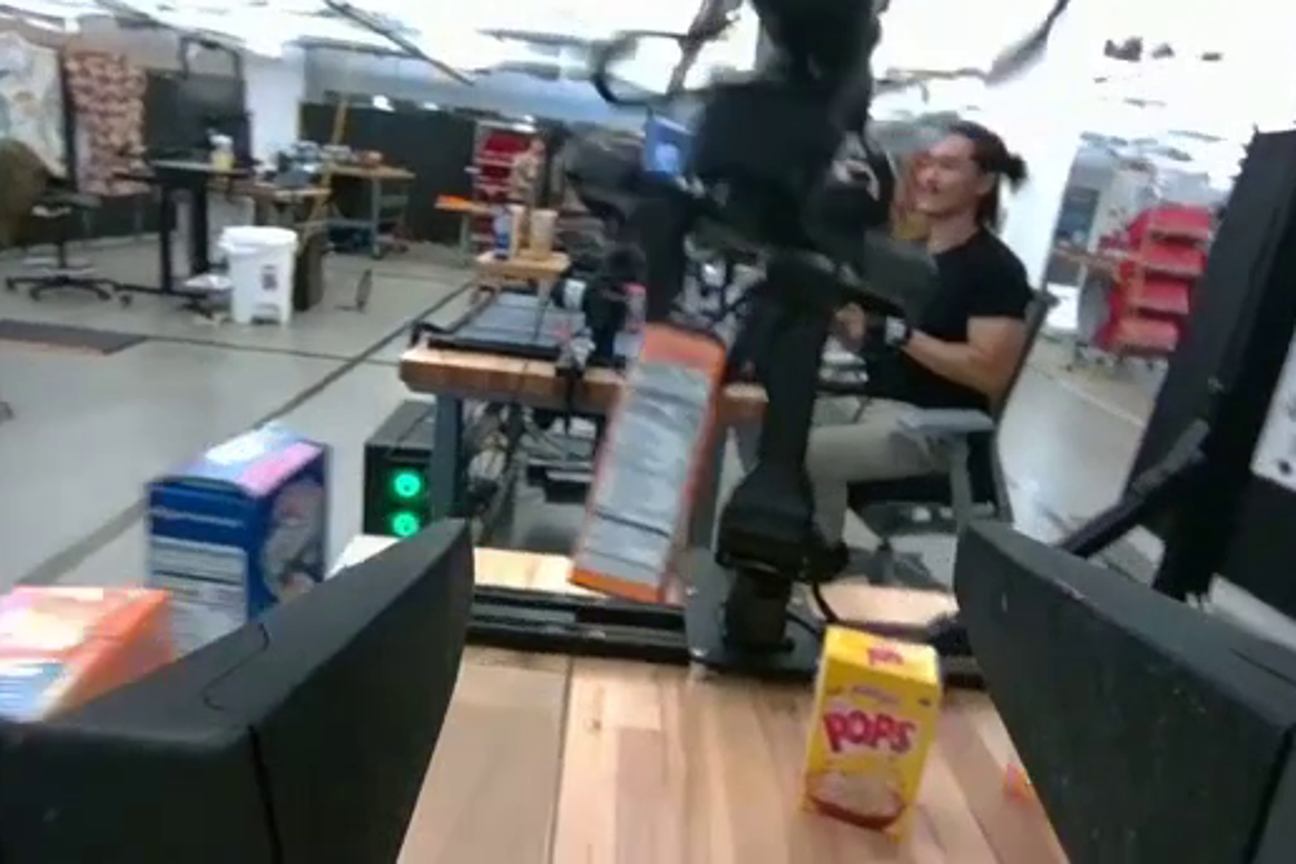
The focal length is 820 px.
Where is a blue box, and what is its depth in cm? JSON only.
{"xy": [239, 508], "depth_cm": 30.4}
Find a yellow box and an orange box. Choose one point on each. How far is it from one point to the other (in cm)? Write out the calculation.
Yellow box: pixel (877, 689), depth ≈ 52.1 cm
Orange box: pixel (56, 646), depth ≈ 20.1 cm
Offset across the image ≈ 31.7 cm
Depth offset = 52.1 - 20.1 = 32.0 cm
Distance = sqrt(offset across the image^2 + depth offset^2) = sqrt(31.7^2 + 32.0^2) = 45.0 cm
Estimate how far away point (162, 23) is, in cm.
514.3
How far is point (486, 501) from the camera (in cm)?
259.6
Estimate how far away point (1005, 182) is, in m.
2.04
